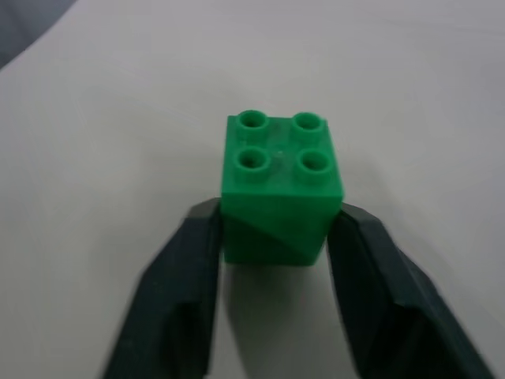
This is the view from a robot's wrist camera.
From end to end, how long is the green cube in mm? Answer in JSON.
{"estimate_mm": 46}
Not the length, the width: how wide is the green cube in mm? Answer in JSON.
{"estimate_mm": 32}
